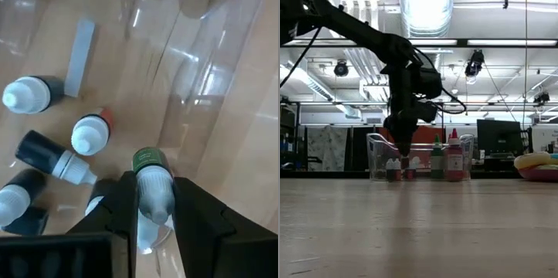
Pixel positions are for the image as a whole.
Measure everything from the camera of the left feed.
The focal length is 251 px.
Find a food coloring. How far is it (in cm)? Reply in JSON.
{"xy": [90, 133], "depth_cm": 11.7}
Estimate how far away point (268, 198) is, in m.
0.172
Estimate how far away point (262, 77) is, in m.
0.150
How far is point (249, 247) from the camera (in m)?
0.048
